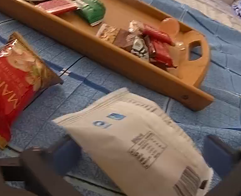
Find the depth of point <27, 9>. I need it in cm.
24.7

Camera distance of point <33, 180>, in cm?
7.3

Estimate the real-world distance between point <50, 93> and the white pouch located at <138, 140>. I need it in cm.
9.7

